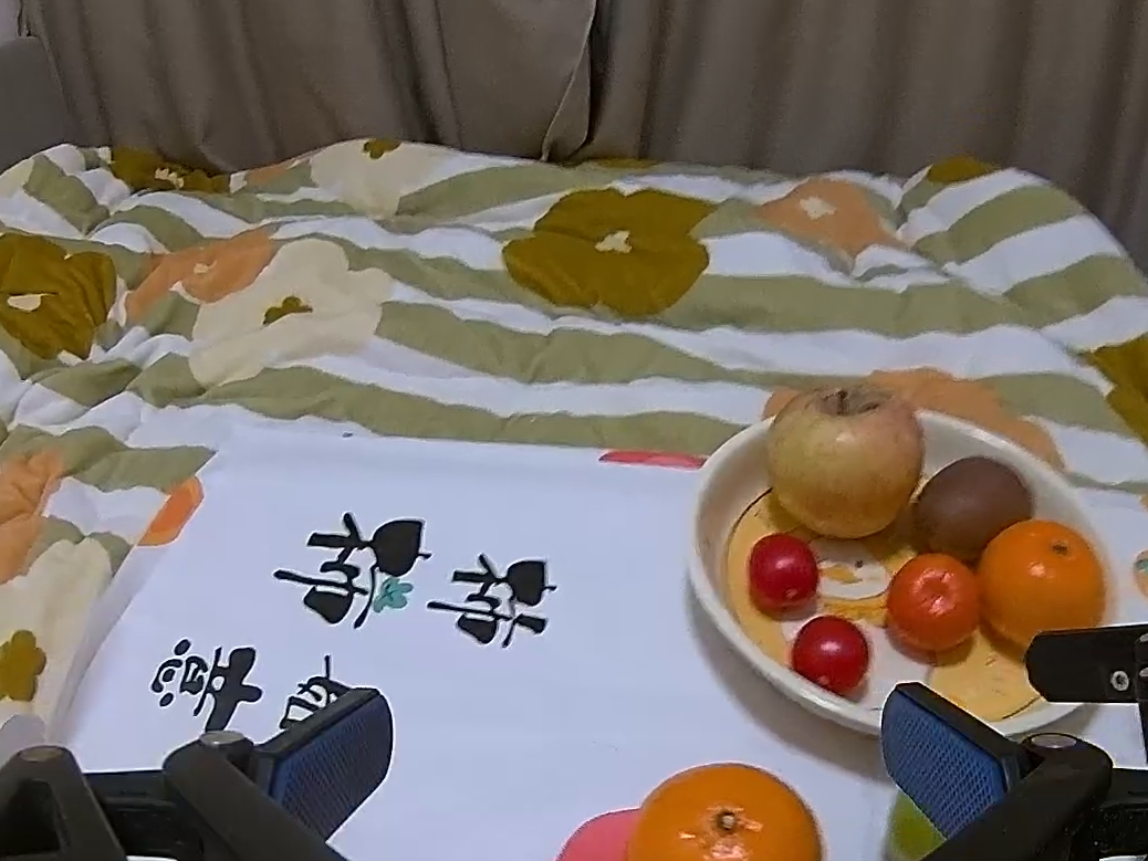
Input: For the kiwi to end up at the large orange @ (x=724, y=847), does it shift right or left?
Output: Left
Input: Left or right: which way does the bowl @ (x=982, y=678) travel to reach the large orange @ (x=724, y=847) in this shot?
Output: Left
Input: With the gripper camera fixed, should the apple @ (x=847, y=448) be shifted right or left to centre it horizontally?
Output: Left
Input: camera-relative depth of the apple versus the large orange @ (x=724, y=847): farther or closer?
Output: Farther
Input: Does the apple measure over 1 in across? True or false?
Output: True
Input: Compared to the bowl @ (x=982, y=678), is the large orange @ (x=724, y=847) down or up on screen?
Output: Down
